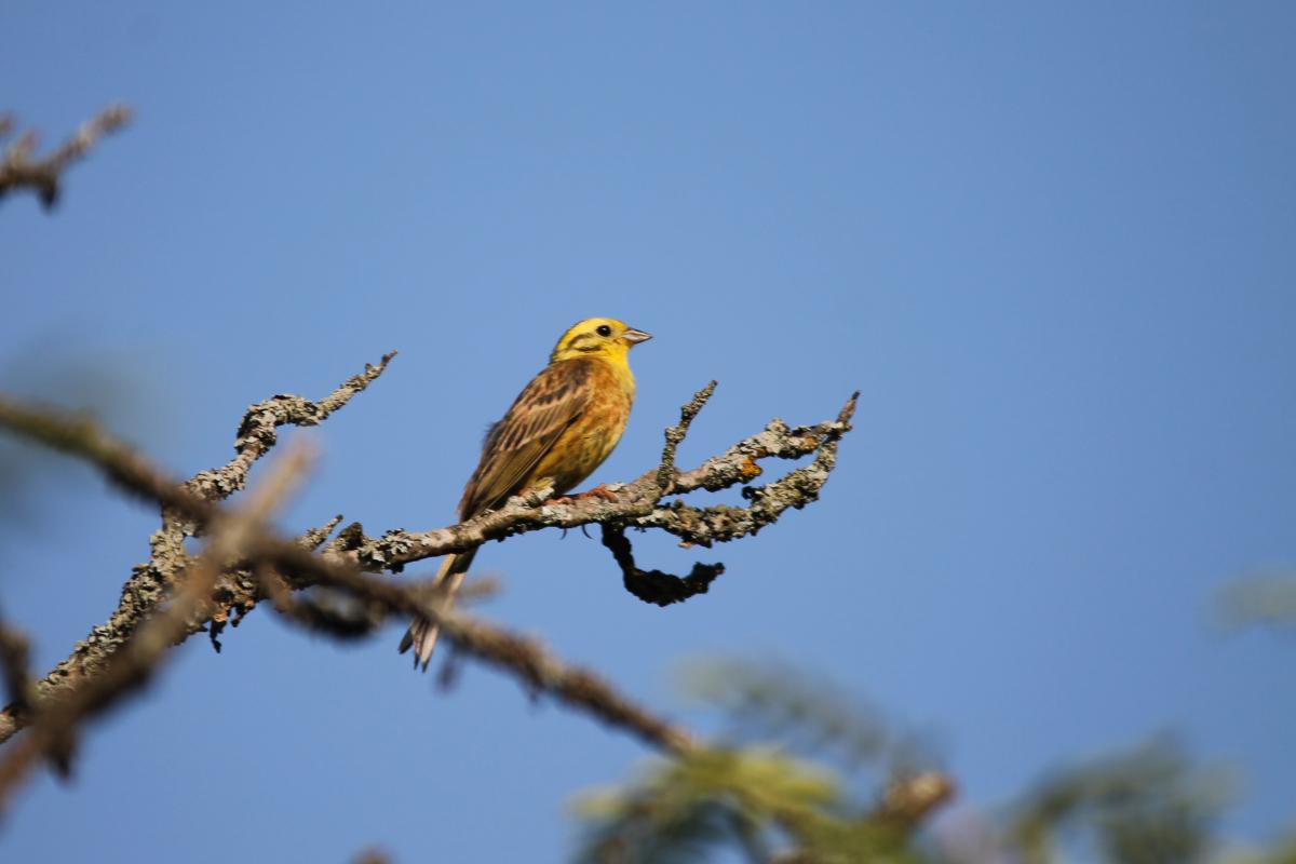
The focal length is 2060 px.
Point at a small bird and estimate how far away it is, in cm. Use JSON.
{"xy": [545, 440], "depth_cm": 89.7}
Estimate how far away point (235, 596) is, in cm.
65.3
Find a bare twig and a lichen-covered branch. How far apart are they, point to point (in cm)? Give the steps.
Bare twig: pixel (679, 436), depth ≈ 71.9 cm
Lichen-covered branch: pixel (642, 500), depth ≈ 74.8 cm
Offset in the image plane ≈ 2.7 cm
Depth offset = 74.8 - 71.9 = 2.9 cm
Straight-line distance = √(offset in the image plane² + depth offset²) = √(2.7² + 2.9²) = 4.0 cm
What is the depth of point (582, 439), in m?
0.91
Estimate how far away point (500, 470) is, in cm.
88.7
